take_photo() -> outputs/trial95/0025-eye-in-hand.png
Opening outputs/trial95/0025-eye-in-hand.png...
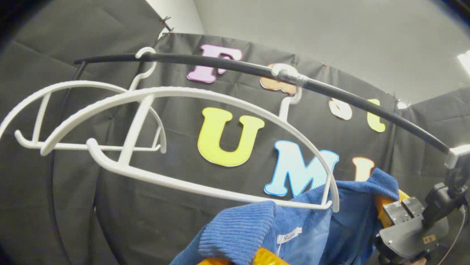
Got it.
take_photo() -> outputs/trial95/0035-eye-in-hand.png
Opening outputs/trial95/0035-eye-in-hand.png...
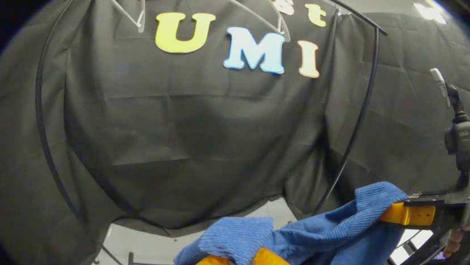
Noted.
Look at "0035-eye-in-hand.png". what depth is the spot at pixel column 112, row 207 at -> roughly 1.019 metres
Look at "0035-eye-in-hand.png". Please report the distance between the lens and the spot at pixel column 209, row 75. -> roughly 0.898 metres
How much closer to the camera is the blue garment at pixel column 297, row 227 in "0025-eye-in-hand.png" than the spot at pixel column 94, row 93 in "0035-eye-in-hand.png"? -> 0.556 metres
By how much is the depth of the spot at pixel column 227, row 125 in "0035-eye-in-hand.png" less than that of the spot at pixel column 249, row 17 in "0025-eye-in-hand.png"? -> 1.165 metres
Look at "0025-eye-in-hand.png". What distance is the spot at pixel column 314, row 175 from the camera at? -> roughly 0.833 metres
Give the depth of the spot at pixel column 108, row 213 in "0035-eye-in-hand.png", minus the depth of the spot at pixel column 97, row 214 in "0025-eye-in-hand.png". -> 0.235 metres
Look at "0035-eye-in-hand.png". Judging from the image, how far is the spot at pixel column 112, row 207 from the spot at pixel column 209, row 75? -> roughly 1.242 metres
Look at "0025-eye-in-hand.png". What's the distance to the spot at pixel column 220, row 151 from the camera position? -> roughly 0.896 metres
